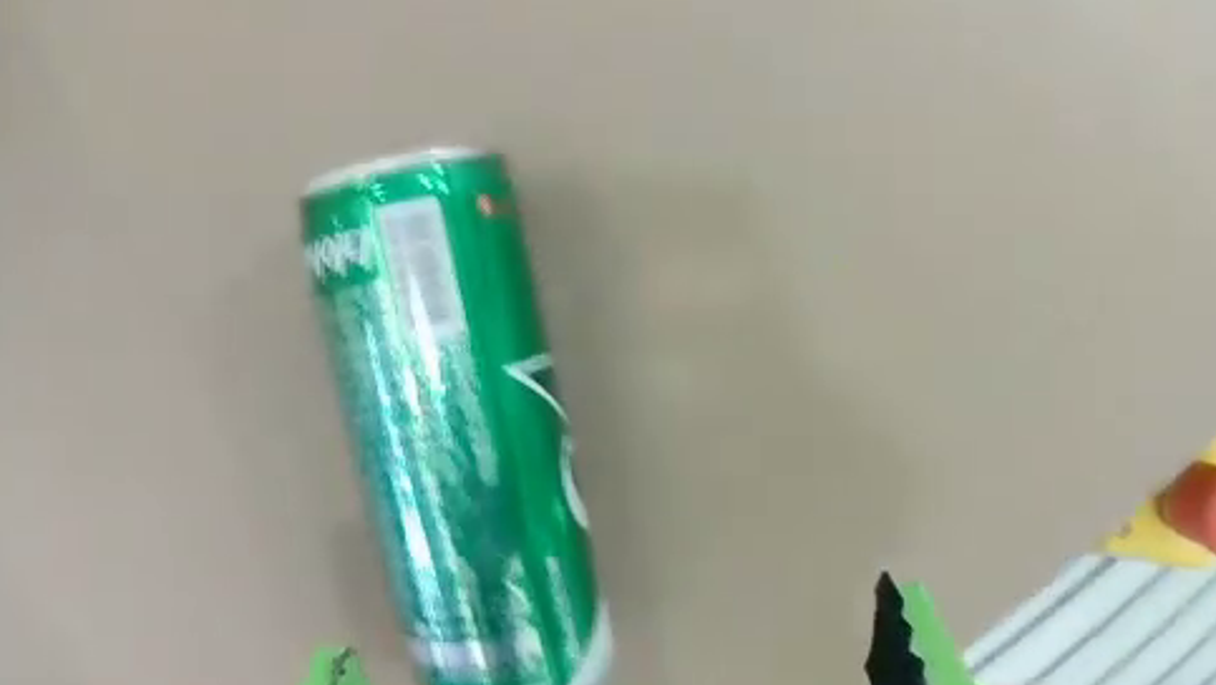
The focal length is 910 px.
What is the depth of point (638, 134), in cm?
24.0
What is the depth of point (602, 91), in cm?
23.8
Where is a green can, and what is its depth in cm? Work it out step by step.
Location: (411, 237)
Edges: (362, 464), (565, 416)
Apparent span = √((565 − 362)² + (464 − 416)²) = 209 px
True span ≈ 4.8 cm
Distance from the camera = focal length × true span / apparent span = 910 × 4.8 / 209 = 20.9 cm
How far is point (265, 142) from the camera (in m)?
0.234
